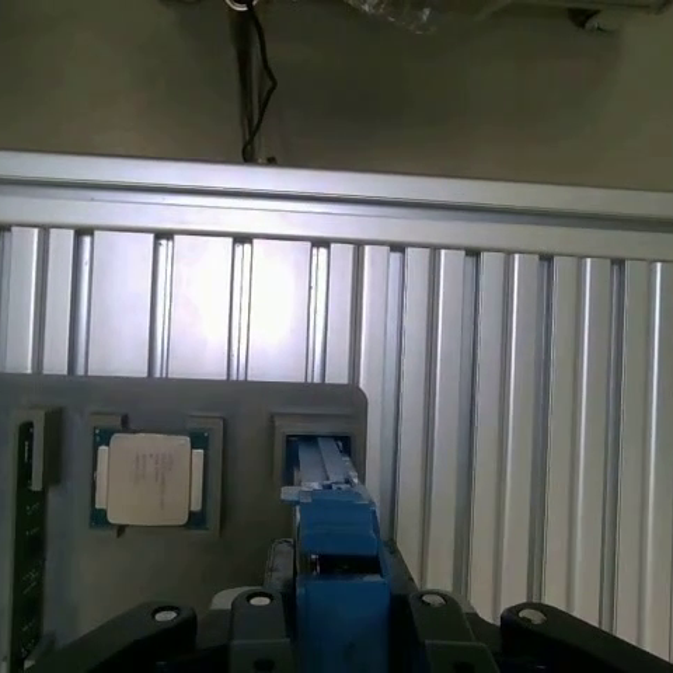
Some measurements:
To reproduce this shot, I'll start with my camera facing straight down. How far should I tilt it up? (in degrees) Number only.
9
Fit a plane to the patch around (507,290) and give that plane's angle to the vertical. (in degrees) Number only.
90
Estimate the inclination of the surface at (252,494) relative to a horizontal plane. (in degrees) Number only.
2
